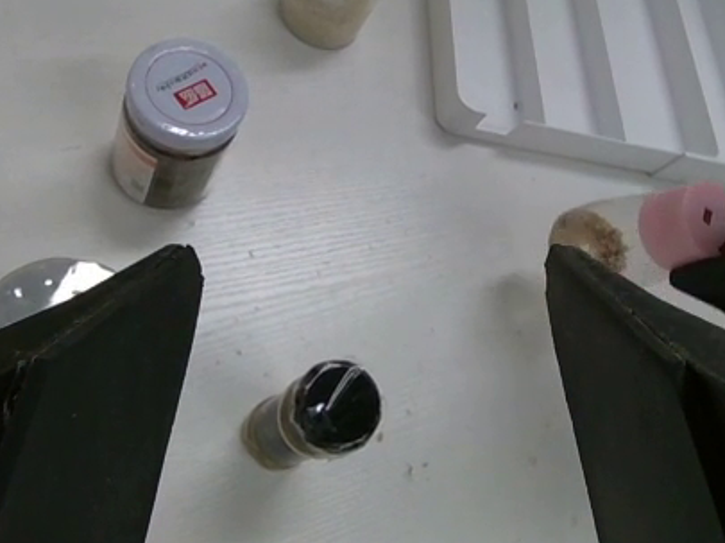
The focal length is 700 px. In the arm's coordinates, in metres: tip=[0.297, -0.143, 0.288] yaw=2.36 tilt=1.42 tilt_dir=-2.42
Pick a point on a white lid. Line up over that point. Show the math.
White lid: pixel (185, 101)
Going straight down, the gripper lands at: (177, 450)
Offset right in the picture: about -0.033 m
Offset up in the picture: about 0.151 m
Picture right, in the arm's axes = (cos(yaw), sin(yaw)) = (cos(2.36), sin(2.36)) = (-0.710, 0.704)
Picture up, in the arm's axes = (-sin(yaw), cos(yaw)) = (-0.704, -0.710)
Move = offset right * picture right + offset up * picture up = -0.033 * (-0.710, 0.704) + 0.151 * (-0.704, -0.710) = (-0.083, -0.130) m
Target = tip + move = (0.297, -0.143) + (-0.083, -0.130) = (0.214, -0.273) m
Distance to move = sqrt((-0.083)^2 + (-0.130)^2) = 0.154 m
Lined up already (within 0.02 m)? 0.154 >= 0.02, so no
